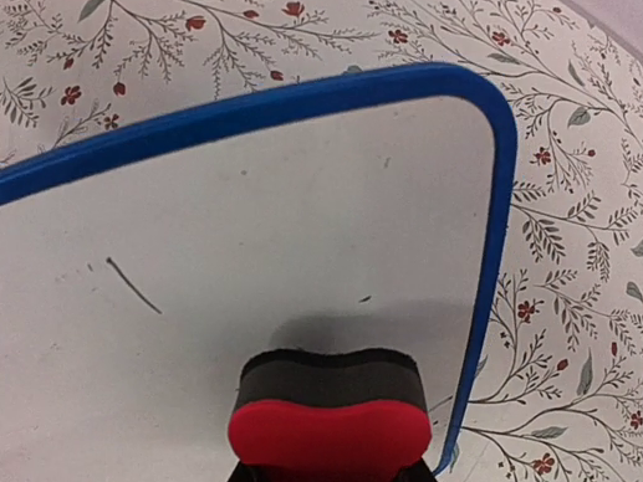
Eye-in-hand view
**Question:** At what distance from the camera does the point at (182, 82) appear?
**Answer:** 10.3 inches

**Question:** Estimate the true distance between the point at (600, 338) and the point at (108, 465).
**Answer:** 11.7 inches

**Question:** the depth at the point at (549, 37)?
**Answer:** 11.9 inches

**Question:** Camera distance of the point at (626, 230)?
**Answer:** 10.6 inches

**Question:** Now determine: the point at (299, 473) or the point at (100, 445), which is farther from the camera?
**Answer:** The point at (100, 445)

**Question:** From the viewpoint of this shot, is the point at (108, 465) under 10 inches away? Reply YES or NO.
**Answer:** YES

**Question:** how far away is the point at (626, 230) from the point at (549, 37)
**Answer:** 7.0 inches

**Question:** the depth at the point at (600, 338)?
**Answer:** 9.8 inches

